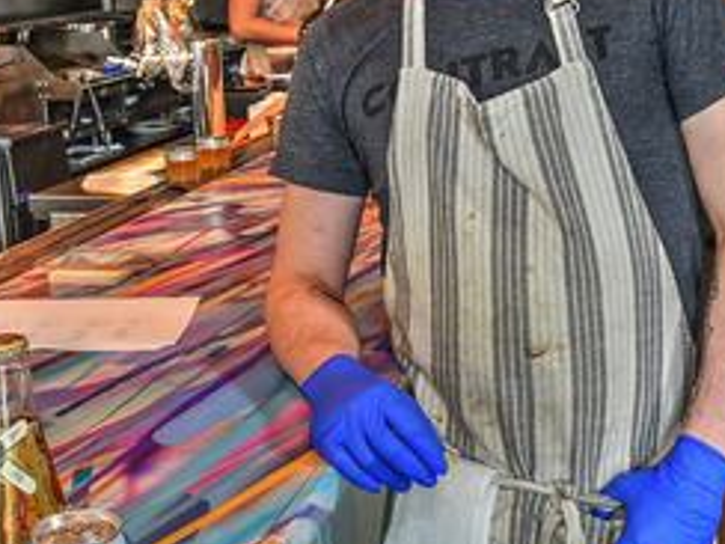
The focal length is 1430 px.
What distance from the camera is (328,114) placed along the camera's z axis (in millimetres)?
1720

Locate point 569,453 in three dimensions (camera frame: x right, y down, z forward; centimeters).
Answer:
(23, 20, 161)

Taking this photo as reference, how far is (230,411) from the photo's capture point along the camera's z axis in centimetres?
167

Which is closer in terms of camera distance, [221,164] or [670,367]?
[670,367]

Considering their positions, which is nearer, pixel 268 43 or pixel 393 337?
pixel 393 337

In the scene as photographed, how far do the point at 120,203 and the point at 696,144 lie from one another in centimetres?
165

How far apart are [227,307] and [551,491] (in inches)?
25.3

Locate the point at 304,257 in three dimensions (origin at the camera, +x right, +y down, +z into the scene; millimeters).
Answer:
(-72, -19, 1793)

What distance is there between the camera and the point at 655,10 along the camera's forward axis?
155 centimetres

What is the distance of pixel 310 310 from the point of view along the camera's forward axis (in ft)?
5.73

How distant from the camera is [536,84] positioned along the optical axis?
1.54 meters

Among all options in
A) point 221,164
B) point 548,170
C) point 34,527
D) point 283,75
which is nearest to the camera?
point 34,527

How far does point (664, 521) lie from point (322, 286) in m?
0.52

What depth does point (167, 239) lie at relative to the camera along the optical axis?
8.30 ft

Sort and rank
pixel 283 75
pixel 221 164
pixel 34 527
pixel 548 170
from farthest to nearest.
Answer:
1. pixel 283 75
2. pixel 221 164
3. pixel 548 170
4. pixel 34 527

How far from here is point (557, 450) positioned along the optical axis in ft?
5.31

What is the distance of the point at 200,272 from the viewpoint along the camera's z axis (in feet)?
7.51

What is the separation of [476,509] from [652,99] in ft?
1.67

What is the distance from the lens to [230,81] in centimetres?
464

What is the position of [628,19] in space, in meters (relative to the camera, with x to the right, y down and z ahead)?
(0.29, -0.28, 1.55)

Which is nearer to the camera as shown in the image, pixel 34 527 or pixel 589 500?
pixel 34 527

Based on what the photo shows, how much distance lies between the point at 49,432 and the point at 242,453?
8.5 inches

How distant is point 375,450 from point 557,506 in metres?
0.23
